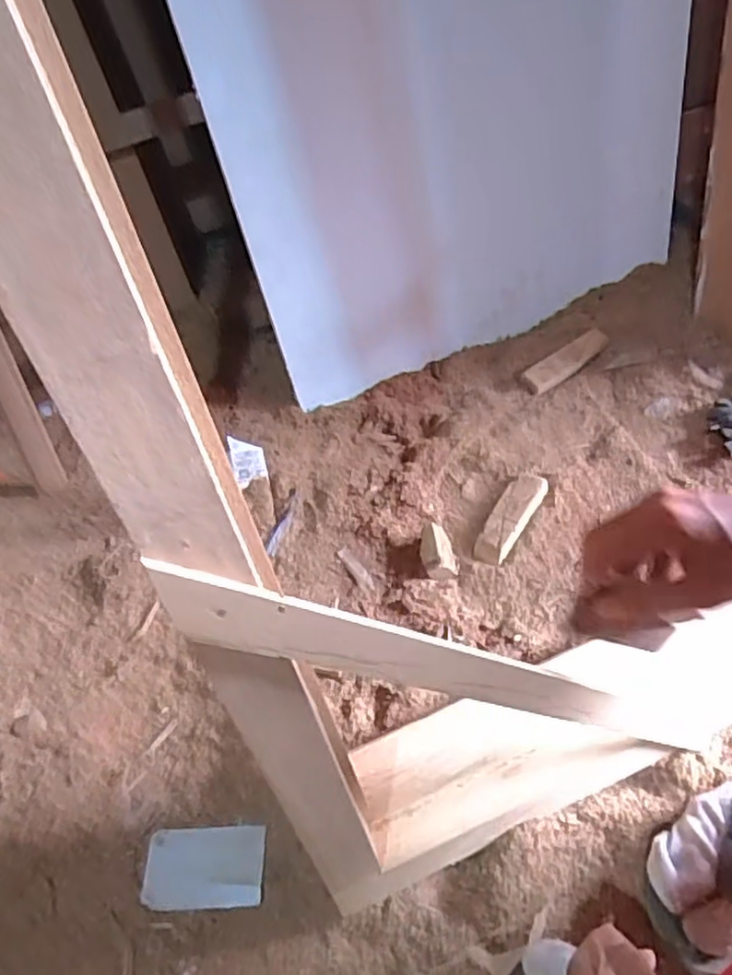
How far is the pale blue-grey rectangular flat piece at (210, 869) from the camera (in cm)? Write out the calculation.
Edge pixels: (144, 871), (264, 866)
Actual size ≈ 10.1 cm
Apparent size = √((264 − 144)² + (871 − 866)²) = 120 px
Focal length ≈ 670 px
Depth = focal length × actual size ÷ apparent size = 670 × 10.1 ÷ 120 = 56.4 cm
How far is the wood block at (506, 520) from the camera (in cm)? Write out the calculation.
Edge pixels: (537, 475), (481, 562)
Actual size ≈ 11.4 cm
Apparent size = √((537 − 481)² + (562 − 475)²) = 103 px
Depth = focal length × actual size ÷ apparent size = 670 × 11.4 ÷ 103 = 74.2 cm
